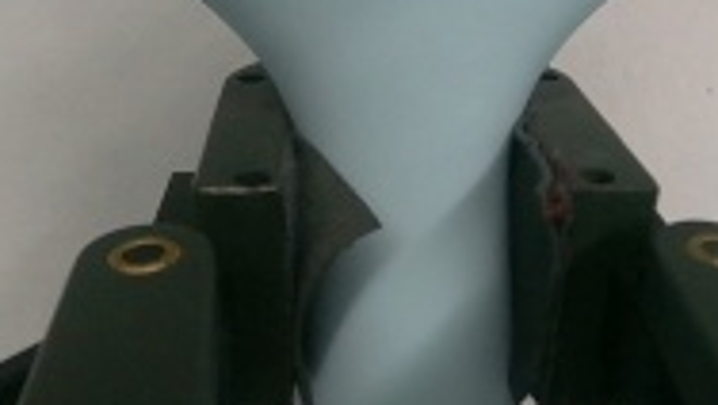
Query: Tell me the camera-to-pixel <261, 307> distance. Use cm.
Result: 8.2 centimetres
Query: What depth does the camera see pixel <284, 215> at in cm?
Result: 7.9 centimetres
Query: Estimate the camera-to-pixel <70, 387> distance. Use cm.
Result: 6.0 centimetres
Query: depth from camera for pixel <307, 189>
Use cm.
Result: 9.3 centimetres
